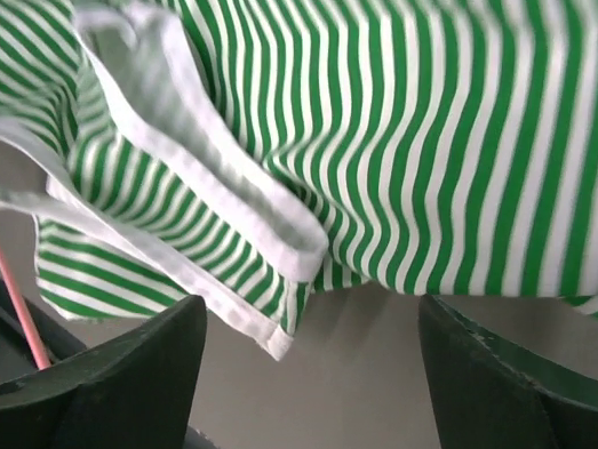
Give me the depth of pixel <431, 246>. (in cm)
14.2
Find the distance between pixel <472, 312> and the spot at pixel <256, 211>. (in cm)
9.6
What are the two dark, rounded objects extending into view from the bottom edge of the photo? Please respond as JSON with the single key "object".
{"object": "gripper fingers"}
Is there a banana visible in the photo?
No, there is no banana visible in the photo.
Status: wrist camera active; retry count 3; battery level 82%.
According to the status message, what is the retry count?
3 retries
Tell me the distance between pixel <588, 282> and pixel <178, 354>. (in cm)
11.2
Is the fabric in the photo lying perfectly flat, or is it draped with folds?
The fabric is draped with folds.
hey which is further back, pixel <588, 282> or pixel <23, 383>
pixel <588, 282>
